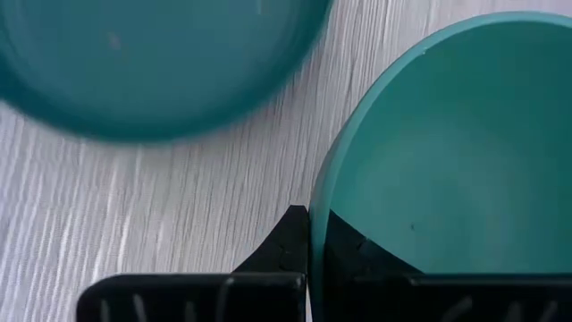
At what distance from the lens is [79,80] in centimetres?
16.8

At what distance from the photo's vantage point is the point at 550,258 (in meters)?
0.134

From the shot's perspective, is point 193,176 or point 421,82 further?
point 193,176

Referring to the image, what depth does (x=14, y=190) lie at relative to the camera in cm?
16.6

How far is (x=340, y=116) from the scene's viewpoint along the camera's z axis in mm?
182

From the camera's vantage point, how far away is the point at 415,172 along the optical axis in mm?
137

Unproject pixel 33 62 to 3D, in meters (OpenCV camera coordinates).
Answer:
(-0.144, -0.059, 0.167)

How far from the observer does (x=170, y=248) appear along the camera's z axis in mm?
169

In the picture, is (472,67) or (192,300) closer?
(192,300)

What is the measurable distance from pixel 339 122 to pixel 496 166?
85 millimetres

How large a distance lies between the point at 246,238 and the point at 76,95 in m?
0.128

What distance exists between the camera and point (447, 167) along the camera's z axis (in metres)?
0.140

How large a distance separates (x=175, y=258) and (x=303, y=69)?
13.7cm

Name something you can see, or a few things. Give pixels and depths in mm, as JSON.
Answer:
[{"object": "bowl", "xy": [438, 179], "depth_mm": 140}]

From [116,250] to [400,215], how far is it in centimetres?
15.7

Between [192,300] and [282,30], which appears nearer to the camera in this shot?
[192,300]

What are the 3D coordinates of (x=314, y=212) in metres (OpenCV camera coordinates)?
(0.010, 0.015, 0.090)

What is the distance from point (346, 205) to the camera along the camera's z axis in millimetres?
127
